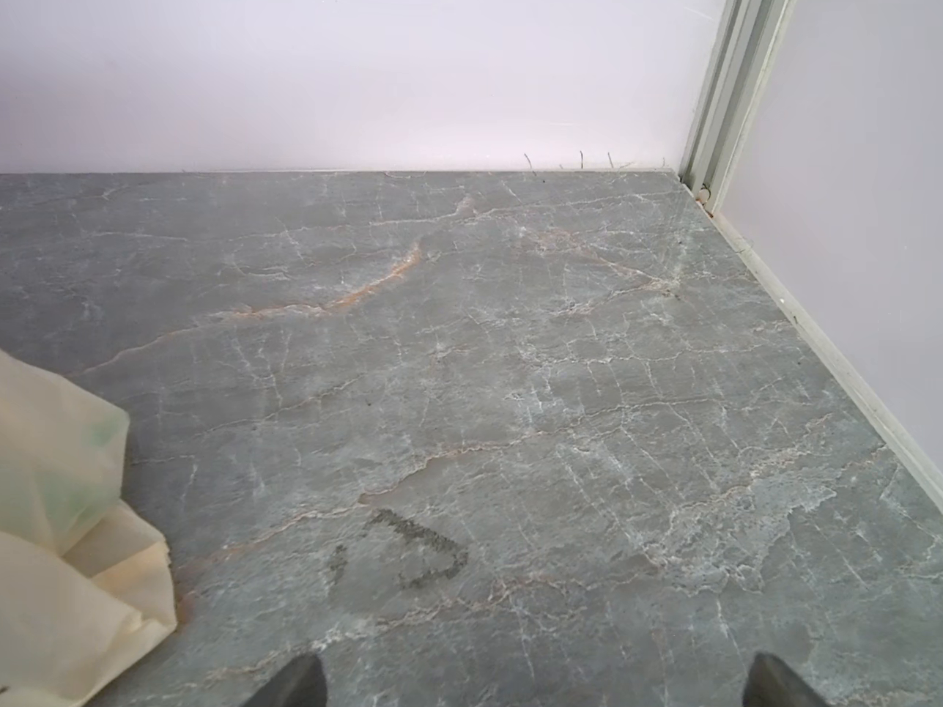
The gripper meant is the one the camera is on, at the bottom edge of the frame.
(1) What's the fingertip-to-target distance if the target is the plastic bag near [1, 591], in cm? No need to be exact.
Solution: 13
